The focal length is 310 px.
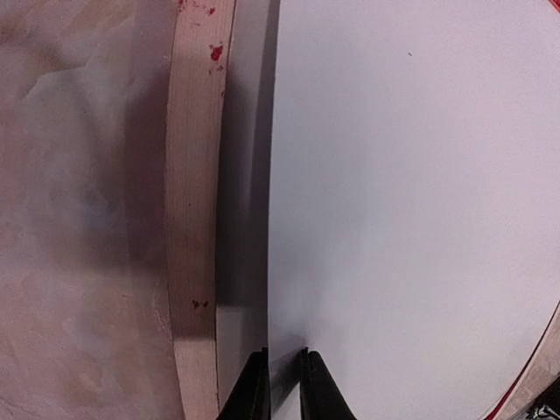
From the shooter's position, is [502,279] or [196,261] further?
[502,279]

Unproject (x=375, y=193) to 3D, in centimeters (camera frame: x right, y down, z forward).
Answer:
(3.3, -0.6, 10.3)

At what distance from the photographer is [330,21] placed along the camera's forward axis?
0.278 feet

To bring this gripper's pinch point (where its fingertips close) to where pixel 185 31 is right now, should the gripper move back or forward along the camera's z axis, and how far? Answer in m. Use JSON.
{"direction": "back", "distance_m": 0.023}

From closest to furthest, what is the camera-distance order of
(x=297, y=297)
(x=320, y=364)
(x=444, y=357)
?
1. (x=320, y=364)
2. (x=297, y=297)
3. (x=444, y=357)

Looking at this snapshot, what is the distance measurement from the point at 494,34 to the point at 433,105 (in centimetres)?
6.8

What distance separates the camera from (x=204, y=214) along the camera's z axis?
0.09 m

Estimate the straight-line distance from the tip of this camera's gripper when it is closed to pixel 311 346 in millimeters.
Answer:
18

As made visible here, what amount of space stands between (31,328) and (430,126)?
187mm

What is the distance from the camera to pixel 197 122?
0.08m

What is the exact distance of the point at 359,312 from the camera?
0.374 feet

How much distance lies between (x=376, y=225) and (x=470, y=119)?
67 millimetres

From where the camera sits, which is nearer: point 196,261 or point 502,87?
point 196,261

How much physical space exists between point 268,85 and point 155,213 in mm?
57

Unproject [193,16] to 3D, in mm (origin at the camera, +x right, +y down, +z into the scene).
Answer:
(-24, -53, 70)

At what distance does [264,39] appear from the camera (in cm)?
8.2

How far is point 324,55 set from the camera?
8.7cm

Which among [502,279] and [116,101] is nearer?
[116,101]

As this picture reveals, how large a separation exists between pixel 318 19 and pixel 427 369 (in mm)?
180

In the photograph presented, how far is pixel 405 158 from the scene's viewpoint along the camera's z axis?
105mm

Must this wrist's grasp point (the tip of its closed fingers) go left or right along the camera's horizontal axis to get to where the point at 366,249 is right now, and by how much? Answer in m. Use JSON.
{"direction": "right", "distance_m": 0.029}

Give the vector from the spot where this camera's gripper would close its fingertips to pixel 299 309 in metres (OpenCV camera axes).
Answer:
(0.005, -0.017, 0.009)

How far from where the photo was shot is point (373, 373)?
130 millimetres

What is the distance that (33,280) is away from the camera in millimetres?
94

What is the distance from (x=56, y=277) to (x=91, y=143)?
0.06 meters

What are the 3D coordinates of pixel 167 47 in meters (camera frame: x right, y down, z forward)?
(-0.037, -0.053, 0.087)

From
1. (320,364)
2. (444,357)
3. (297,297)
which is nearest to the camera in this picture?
(320,364)
